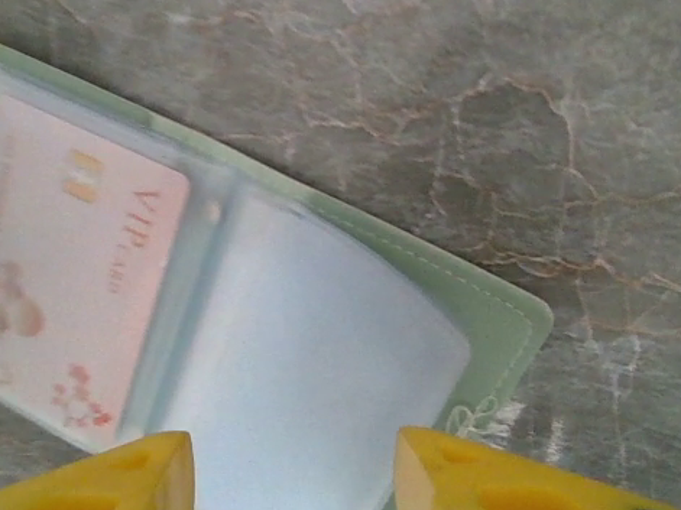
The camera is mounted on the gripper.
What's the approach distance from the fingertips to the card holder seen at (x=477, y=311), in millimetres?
about 38 mm
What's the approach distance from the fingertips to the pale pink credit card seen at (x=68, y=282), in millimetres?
about 62 mm
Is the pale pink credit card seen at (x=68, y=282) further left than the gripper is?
yep
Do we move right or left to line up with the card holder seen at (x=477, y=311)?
right
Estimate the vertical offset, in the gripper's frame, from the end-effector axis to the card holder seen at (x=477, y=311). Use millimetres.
up: 3 mm
